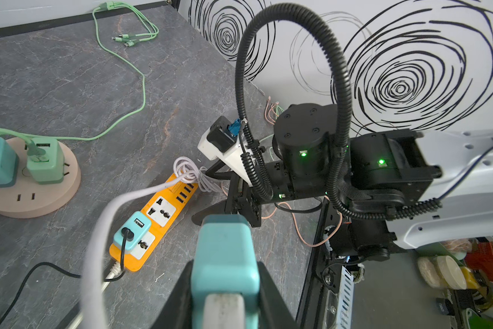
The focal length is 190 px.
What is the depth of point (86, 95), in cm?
35.4
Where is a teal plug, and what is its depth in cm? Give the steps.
Pixel: (46, 155)
Endpoints: (45, 137), (45, 183)
Size in the image = 183 - 137 = 46 px
Actual size ≈ 5.4 cm
Distance = focal length × actual size / size in the image = 190 × 5.4 / 46 = 22.3 cm
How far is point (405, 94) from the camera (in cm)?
48.6
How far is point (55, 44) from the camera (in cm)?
36.8
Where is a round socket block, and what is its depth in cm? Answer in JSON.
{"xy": [28, 199], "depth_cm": 23.4}
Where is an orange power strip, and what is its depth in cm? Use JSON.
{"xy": [177, 195], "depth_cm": 32.1}
